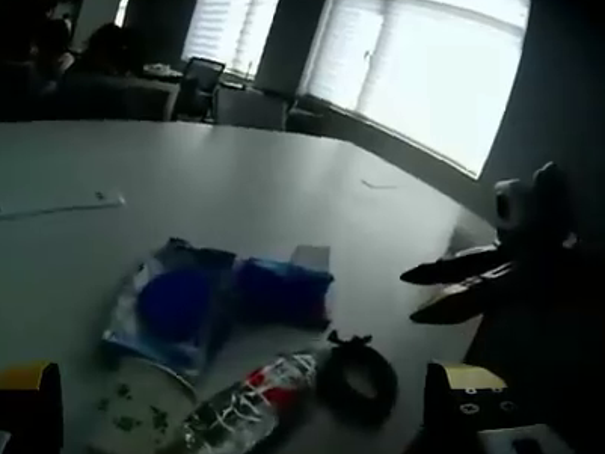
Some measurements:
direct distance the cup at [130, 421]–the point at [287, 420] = 15.7 cm
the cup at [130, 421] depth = 18.1 cm
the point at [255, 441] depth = 22.8 cm
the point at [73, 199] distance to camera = 46.1 cm
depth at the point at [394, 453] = 27.1 cm
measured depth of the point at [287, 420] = 28.0 cm
